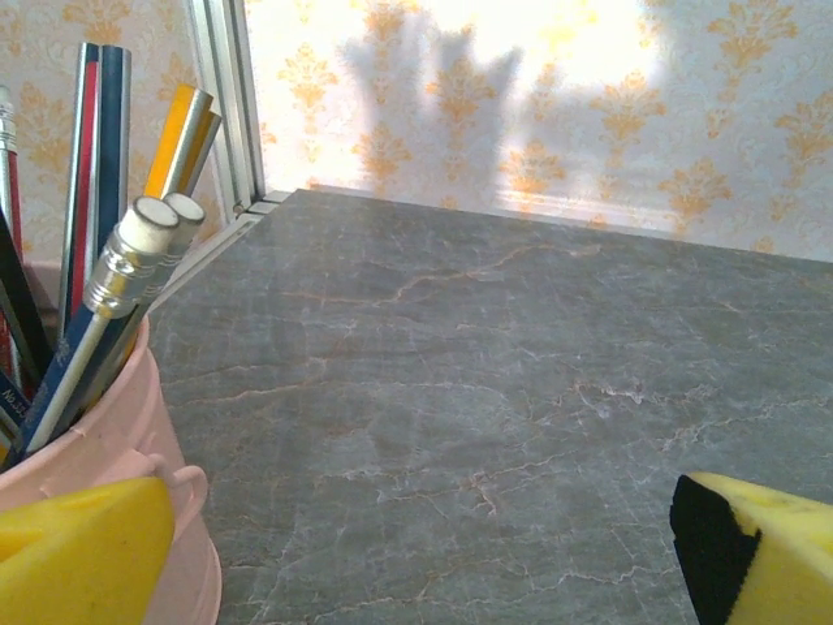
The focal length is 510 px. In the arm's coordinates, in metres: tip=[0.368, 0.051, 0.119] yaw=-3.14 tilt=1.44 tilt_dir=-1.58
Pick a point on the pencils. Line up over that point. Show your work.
Pencils: at (111, 261)
Spot straight below the gripper: below the image
Offset right in the image ≈ -0.052 m
Offset up in the image ≈ 0.013 m
Image right, in the arm's axes = (cos(yaw), sin(yaw)) = (cos(-3.14), sin(-3.14)) = (-1.000, -0.002)
Image up, in the arm's axes = (-sin(yaw), cos(yaw)) = (0.002, -1.000)
Move = offset right × image right + offset up × image up = -0.052 × (-1.000, -0.002) + 0.013 × (0.002, -1.000) = (0.052, -0.013) m
Target = tip + move = (0.368, 0.051) + (0.052, -0.013) = (0.420, 0.038) m
Distance to move = √(0.052² + (-0.013)²) = 0.054 m
Already lined up (within 0.02 m)? 0.054 ≥ 0.02, so no
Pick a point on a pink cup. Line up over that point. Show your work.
Pink cup: at (91, 470)
Spot straight below the gripper: below the image
Offset right in the image ≈ -0.068 m
Offset up in the image ≈ 0.011 m
Image right, in the arm's axes = (cos(yaw), sin(yaw)) = (cos(-3.14), sin(-3.14)) = (-1.000, -0.002)
Image up, in the arm's axes = (-sin(yaw), cos(yaw)) = (0.002, -1.000)
Move = offset right × image right + offset up × image up = -0.068 × (-1.000, -0.002) + 0.011 × (0.002, -1.000) = (0.068, -0.011) m
Target = tip + move = (0.368, 0.051) + (0.068, -0.011) = (0.436, 0.040) m
Distance to move = √(0.068² + (-0.011)²) = 0.069 m
Already lined up (within 0.02 m)? 0.069 ≥ 0.02, so no
